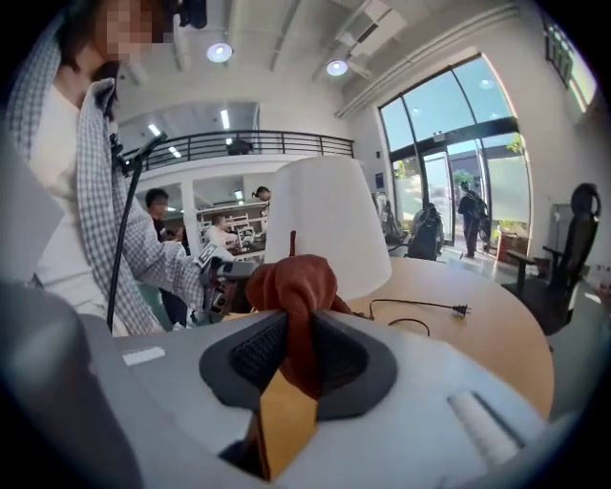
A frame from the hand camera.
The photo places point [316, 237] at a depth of 0.5 ft.
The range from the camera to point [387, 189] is 11.4 ft.
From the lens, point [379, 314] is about 1.1 ft away.
